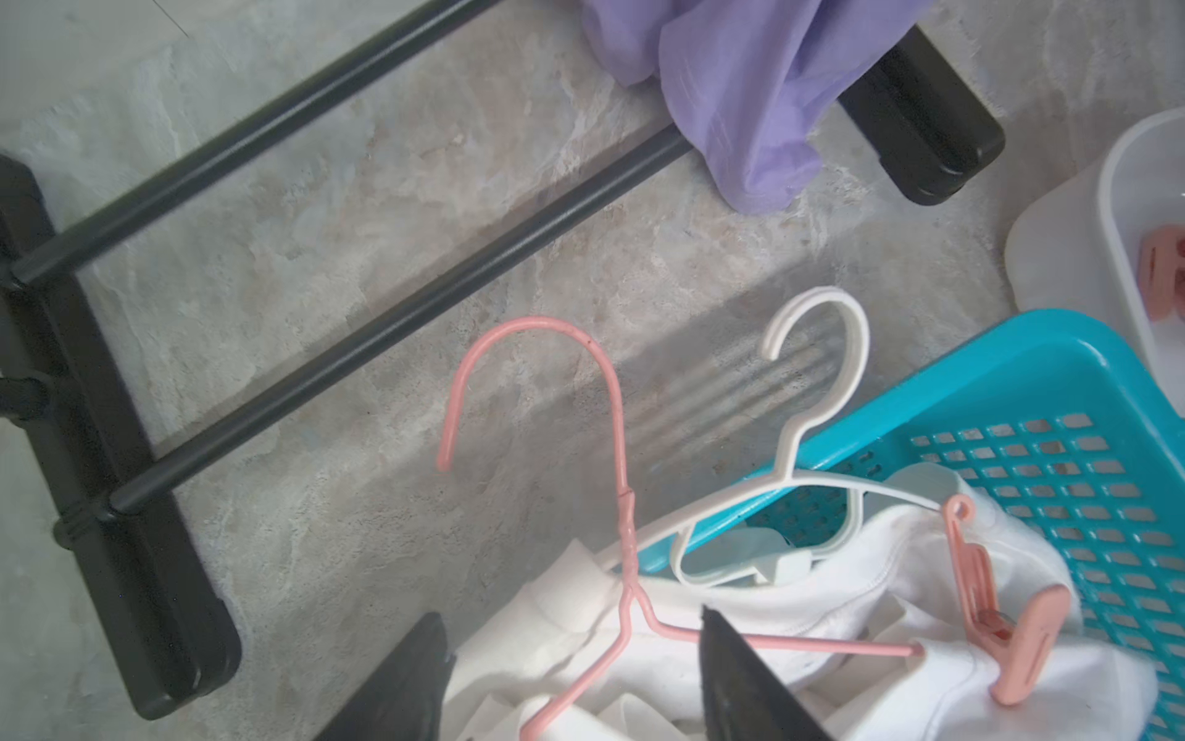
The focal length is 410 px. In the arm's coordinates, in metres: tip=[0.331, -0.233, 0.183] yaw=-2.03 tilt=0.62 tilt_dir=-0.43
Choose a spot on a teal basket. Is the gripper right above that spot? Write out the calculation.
Teal basket: at (1051, 359)
Going straight down, the gripper lands at: (579, 570)
Gap right in the picture: about 0.194 m
Gap up in the picture: about 0.072 m
Picture right, in the arm's axes = (cos(yaw), sin(yaw)) = (cos(-2.03), sin(-2.03)) = (-0.443, -0.896)
Picture up, in the arm's axes = (-sin(yaw), cos(yaw)) = (0.896, -0.443)
Move = gap right * picture right + gap up * picture up = 0.194 * (-0.443, -0.896) + 0.072 * (0.896, -0.443) = (-0.021, -0.206) m
Goal = tip + move = (0.331, -0.233) + (-0.021, -0.206) = (0.310, -0.439) m
Distance to move = sqrt((-0.021)^2 + (-0.206)^2) = 0.207 m
Lined up (within 0.02 m)? 0.207 >= 0.02, so no
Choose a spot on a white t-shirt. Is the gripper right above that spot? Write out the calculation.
White t-shirt: at (827, 604)
Going straight down, the gripper lands at: (579, 570)
Gap right in the picture: about 0.102 m
Gap up in the picture: about -0.022 m
Picture right, in the arm's axes = (cos(yaw), sin(yaw)) = (cos(-2.03), sin(-2.03)) = (-0.443, -0.896)
Picture up, in the arm's axes = (-sin(yaw), cos(yaw)) = (0.896, -0.443)
Move = gap right * picture right + gap up * picture up = 0.102 * (-0.443, -0.896) + (-0.022) * (0.896, -0.443) = (-0.065, -0.082) m
Goal = tip + move = (0.331, -0.233) + (-0.065, -0.082) = (0.266, -0.315) m
Distance to move = sqrt((-0.065)^2 + (-0.082)^2) = 0.105 m
Lined up (within 0.02 m)? 0.105 >= 0.02, so no
